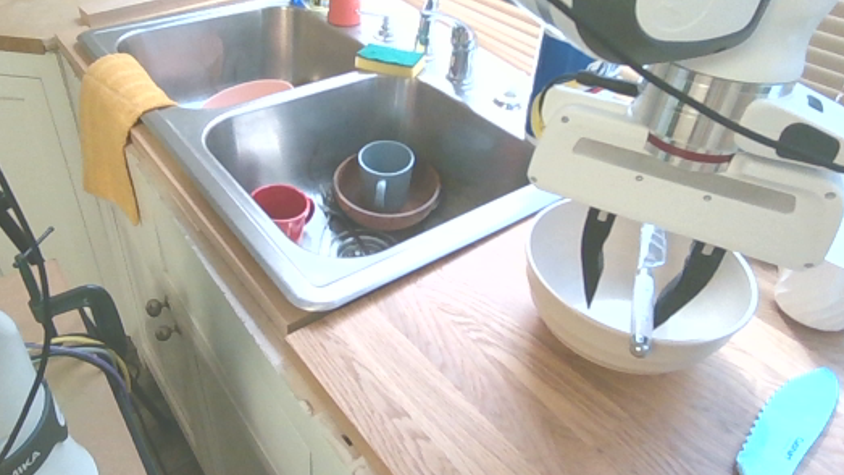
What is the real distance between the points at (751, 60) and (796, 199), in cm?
10.6
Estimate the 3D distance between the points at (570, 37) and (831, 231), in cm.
21.4
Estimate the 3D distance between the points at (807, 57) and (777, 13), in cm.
4.8
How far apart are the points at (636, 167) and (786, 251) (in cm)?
10.6
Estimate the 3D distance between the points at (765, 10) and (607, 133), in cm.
13.1
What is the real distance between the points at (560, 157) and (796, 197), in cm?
14.6
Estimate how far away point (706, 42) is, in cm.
33.1
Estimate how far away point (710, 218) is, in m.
0.43
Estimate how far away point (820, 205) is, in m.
0.39
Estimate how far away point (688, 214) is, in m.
0.44
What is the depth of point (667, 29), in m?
0.33
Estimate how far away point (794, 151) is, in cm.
37.6
